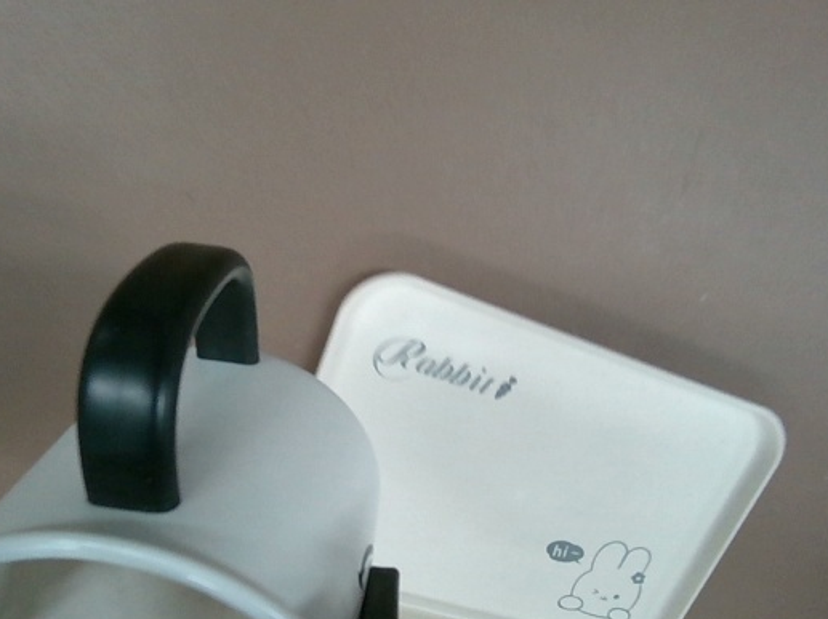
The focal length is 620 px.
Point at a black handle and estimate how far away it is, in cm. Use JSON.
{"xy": [151, 384], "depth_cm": 10.0}
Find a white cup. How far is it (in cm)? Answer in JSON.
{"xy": [200, 511], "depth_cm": 11.0}
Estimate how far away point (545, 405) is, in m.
0.380
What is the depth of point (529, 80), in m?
0.322
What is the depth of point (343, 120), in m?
0.319
